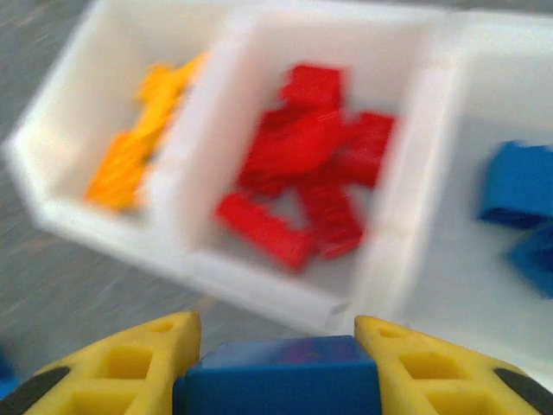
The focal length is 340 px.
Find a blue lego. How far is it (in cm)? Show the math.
Pixel: (317, 375)
Edges: (185, 375), (377, 375)
Span in the image = 377 − 185 = 192 px
True span ≈ 3.5 cm
Depth = focal length × true span ÷ span in the image = 340 × 3.5 ÷ 192 = 6.2 cm
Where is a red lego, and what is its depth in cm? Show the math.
Pixel: (290, 246)
Edges: (218, 205), (310, 255)
Span in the image = √((310 − 218)² + (255 − 205)²) = 105 px
True span ≈ 6.6 cm
Depth = focal length × true span ÷ span in the image = 340 × 6.6 ÷ 105 = 21.4 cm
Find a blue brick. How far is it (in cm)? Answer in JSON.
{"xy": [530, 255], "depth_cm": 18.8}
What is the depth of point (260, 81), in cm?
23.2
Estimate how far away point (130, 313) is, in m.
0.245
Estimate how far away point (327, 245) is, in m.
0.206
